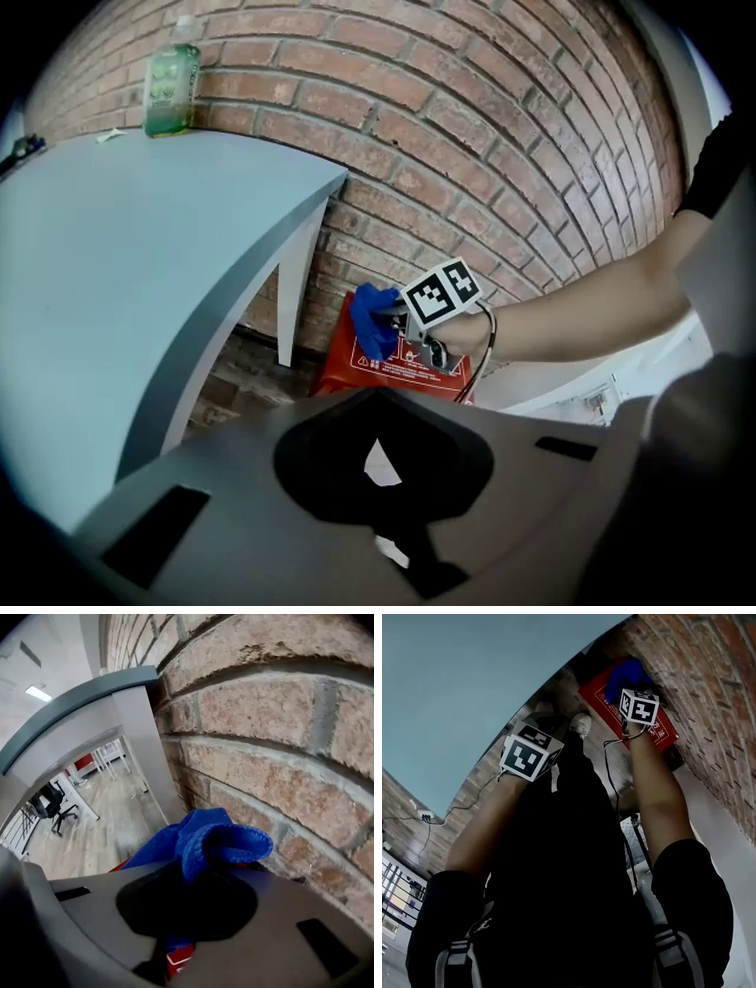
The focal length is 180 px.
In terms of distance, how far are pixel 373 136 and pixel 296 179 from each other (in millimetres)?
164

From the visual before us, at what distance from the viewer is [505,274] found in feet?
1.258

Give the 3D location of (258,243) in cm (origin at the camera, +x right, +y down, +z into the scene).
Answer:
(-6.7, -3.2, 8.4)

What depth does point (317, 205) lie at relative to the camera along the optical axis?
0.558 ft

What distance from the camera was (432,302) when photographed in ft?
0.734

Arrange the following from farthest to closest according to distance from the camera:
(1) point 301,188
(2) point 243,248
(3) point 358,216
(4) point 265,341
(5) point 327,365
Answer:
1. (4) point 265,341
2. (3) point 358,216
3. (5) point 327,365
4. (1) point 301,188
5. (2) point 243,248

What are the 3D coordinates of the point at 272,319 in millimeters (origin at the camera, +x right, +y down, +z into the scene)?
(-384, 58, 576)

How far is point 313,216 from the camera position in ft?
0.787

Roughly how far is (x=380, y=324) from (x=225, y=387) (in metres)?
0.741

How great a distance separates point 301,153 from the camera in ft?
0.719

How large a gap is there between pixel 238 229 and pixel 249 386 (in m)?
0.804

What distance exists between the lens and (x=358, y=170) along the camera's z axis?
0.835 ft

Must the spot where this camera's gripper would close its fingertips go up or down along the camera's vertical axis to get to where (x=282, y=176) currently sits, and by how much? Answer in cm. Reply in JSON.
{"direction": "up", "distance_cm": 17.8}

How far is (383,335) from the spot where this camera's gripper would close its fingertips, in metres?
0.202

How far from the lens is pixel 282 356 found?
25.04 inches

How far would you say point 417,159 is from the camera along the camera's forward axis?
235mm

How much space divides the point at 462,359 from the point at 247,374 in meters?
0.817

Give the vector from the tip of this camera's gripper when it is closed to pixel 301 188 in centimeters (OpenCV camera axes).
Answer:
(-7.9, -15.6, 2.8)

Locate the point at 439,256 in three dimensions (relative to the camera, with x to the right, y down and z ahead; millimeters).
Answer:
(127, -99, 364)

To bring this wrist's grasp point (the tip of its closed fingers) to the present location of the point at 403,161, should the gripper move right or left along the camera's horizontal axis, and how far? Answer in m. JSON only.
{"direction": "right", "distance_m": 0.028}

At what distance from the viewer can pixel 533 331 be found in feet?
0.521

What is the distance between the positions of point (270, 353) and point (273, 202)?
31.28 inches

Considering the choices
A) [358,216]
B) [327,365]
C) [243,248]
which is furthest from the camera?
[358,216]

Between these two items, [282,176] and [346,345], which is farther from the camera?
[346,345]

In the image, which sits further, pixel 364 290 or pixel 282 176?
pixel 364 290

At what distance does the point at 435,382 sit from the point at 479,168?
0.416 metres

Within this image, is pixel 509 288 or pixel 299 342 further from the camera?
pixel 299 342
